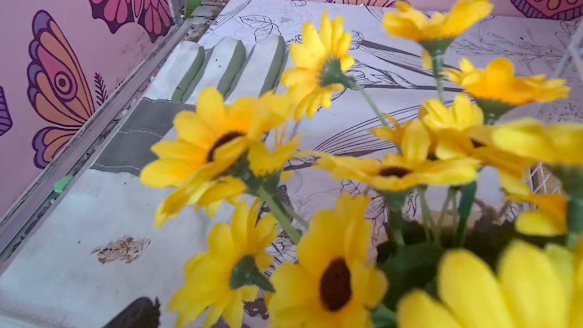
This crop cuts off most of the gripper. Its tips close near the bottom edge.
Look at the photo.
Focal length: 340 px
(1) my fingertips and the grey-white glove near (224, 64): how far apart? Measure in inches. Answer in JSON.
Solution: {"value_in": 10.4}
